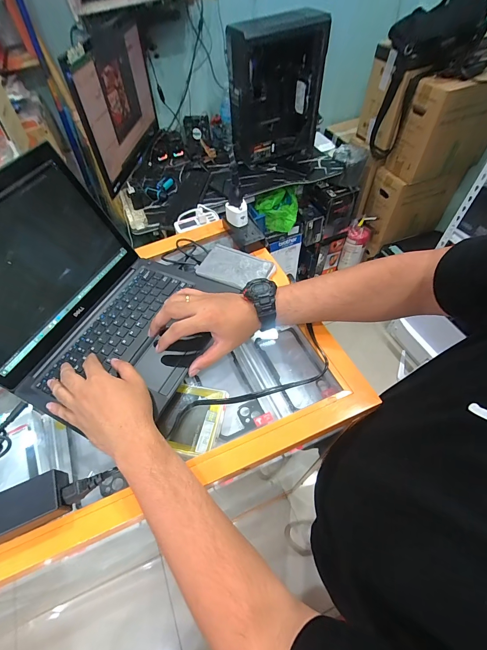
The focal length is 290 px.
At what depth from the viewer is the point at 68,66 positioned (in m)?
0.84

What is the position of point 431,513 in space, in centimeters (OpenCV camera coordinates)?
(14.4, 14.8, 20.7)

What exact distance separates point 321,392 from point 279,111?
161.6 cm

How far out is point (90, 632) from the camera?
38.14 inches

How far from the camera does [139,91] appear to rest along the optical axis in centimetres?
126.6

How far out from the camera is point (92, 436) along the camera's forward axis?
12.27 inches

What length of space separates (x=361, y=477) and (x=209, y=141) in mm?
1757

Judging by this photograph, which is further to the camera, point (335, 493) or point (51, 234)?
point (51, 234)

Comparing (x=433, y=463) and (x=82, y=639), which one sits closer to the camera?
(x=433, y=463)

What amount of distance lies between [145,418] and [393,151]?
172.9 cm

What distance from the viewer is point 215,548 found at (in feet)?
0.78

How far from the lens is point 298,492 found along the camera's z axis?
4.053 ft

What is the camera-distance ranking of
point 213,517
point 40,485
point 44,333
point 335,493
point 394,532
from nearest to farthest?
point 394,532
point 213,517
point 40,485
point 335,493
point 44,333

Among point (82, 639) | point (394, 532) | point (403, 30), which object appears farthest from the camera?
point (403, 30)

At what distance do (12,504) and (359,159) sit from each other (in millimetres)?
1799

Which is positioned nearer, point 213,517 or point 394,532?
point 394,532

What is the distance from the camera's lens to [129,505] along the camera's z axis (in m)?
0.30

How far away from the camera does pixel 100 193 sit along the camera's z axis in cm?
157.3

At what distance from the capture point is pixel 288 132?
1655mm

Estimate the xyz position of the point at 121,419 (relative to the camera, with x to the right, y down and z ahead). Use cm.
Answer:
(-13.9, 11.0, 30.7)

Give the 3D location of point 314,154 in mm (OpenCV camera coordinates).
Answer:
(353, -833, 1611)

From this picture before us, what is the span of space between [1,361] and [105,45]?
1.31 meters

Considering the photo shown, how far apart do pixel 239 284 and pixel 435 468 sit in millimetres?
356
